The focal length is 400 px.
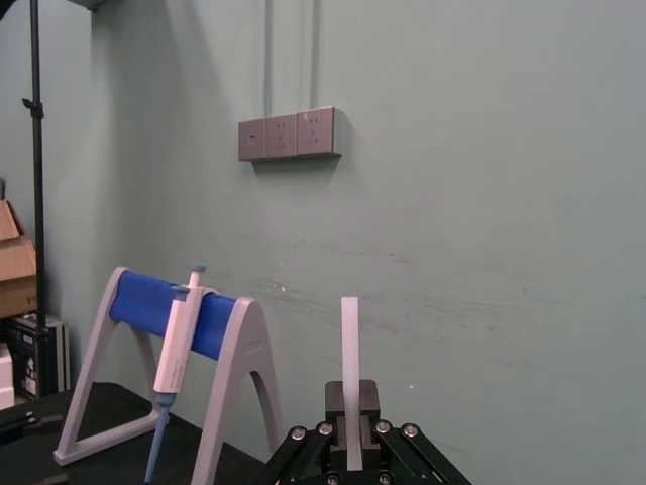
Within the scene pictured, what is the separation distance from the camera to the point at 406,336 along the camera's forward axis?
729 mm

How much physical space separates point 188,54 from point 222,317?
86.8 centimetres

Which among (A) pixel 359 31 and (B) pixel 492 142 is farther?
(A) pixel 359 31

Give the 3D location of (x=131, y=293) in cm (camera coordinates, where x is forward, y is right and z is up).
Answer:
(56.3, -27.8, -6.3)

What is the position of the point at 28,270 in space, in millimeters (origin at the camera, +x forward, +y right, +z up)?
(1511, -1145, -81)

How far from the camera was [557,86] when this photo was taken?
57.1cm

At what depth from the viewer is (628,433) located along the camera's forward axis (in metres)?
0.544

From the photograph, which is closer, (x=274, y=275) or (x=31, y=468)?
(x=31, y=468)

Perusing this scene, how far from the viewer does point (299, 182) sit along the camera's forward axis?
85.1cm

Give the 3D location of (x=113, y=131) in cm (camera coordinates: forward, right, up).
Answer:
(127.5, -69.0, 37.9)

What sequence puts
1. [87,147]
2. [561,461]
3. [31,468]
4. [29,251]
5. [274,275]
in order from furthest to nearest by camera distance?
[29,251]
[87,147]
[274,275]
[561,461]
[31,468]

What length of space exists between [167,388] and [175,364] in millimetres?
27

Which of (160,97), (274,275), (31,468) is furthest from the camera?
(160,97)

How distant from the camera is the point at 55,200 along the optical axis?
156.1 centimetres

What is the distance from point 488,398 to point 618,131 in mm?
442

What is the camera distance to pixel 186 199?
3.527 ft

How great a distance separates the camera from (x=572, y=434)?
58.3 centimetres

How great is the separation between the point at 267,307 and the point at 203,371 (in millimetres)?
305

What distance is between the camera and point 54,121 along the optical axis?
1526 millimetres

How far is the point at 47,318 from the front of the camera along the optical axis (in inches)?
61.10

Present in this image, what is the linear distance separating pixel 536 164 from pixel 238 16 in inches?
29.38

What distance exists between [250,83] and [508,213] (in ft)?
2.088

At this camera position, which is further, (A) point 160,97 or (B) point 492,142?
(A) point 160,97
